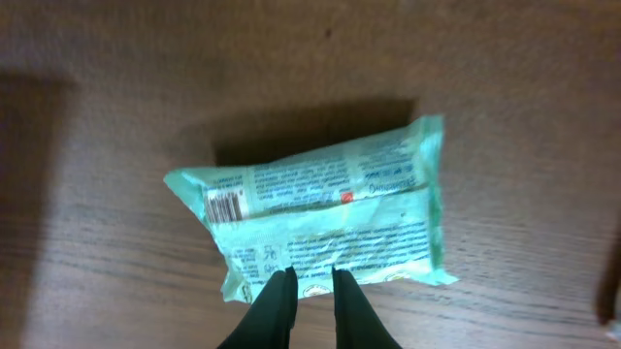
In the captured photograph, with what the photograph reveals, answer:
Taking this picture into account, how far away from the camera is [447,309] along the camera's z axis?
7.49 inches

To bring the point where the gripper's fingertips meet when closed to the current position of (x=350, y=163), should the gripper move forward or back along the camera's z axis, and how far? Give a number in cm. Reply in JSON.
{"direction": "forward", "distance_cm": 4.0}

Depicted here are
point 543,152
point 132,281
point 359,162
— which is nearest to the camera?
point 359,162

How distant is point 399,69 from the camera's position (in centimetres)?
14.9

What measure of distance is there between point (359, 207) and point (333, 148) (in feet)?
0.094

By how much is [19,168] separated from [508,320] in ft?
0.975

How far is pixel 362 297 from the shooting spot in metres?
0.075

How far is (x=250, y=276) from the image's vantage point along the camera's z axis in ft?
0.488

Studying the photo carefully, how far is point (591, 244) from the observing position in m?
0.174

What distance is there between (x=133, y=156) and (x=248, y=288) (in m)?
0.093

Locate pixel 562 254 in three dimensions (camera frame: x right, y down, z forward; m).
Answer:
(0.144, 0.046, 0.176)

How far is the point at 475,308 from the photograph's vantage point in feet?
0.621

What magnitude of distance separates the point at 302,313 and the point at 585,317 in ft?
0.562

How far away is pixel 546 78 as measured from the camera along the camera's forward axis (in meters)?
0.148

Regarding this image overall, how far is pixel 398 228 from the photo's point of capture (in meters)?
0.139

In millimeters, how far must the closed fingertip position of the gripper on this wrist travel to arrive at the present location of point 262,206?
52

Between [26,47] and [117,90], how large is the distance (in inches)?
1.83

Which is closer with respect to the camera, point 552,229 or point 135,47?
point 135,47

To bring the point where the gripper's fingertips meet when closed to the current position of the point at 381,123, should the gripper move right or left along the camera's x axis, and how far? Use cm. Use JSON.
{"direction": "right", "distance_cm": 3.7}

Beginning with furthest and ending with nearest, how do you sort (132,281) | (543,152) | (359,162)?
(132,281), (543,152), (359,162)

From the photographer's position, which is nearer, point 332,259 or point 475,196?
point 332,259

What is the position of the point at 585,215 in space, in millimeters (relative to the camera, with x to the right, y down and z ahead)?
(150, 23, 169)

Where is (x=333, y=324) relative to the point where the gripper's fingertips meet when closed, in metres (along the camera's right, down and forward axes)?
(0.016, 0.060, 0.102)

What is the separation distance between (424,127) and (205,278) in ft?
0.492

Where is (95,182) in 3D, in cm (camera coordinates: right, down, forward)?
(-11.7, 0.5, 17.3)

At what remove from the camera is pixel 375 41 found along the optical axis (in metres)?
0.146

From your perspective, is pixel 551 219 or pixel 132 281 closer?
pixel 551 219
